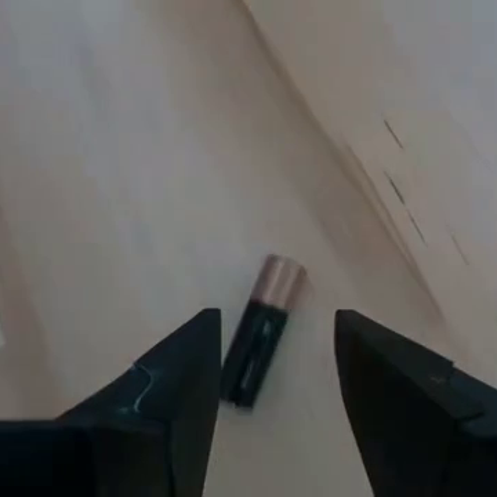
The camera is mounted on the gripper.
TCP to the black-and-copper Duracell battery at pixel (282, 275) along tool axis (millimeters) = 36
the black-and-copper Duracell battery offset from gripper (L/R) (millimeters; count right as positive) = 5
